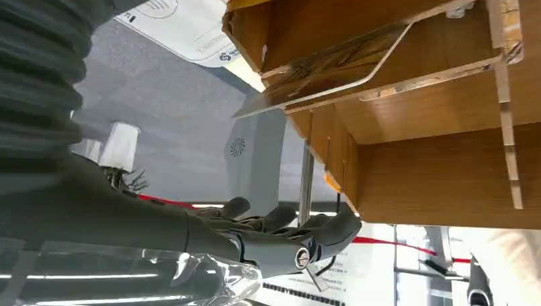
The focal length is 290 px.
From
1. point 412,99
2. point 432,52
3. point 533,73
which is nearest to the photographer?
point 432,52

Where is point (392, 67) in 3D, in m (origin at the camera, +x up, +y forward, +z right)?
(0.038, 0.127, 0.054)

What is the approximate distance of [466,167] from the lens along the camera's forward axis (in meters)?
0.180

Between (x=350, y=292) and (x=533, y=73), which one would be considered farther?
(x=350, y=292)

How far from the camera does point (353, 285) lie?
4.737m

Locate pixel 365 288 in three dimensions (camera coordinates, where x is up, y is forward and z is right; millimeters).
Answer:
(-2195, 4634, 1539)

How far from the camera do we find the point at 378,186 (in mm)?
213

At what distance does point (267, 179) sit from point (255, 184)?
0.075m

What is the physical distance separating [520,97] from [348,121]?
0.327ft

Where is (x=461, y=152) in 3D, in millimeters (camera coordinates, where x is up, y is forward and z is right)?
(0, 184, 124)

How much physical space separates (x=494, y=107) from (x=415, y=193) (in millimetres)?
69

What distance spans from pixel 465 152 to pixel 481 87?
0.044 meters

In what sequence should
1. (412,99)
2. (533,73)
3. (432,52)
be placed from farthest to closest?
1. (412,99)
2. (533,73)
3. (432,52)

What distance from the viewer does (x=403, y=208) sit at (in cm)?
19.7

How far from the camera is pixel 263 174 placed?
50.13 inches

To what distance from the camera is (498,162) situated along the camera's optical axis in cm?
17.0

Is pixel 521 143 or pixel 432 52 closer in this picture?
pixel 432 52

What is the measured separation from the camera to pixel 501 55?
4.01 inches

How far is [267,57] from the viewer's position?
0.151 metres

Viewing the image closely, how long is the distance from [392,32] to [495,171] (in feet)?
0.406

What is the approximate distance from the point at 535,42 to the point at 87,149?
3.701 meters

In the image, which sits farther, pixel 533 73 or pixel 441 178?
pixel 441 178

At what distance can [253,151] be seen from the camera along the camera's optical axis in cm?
126.3
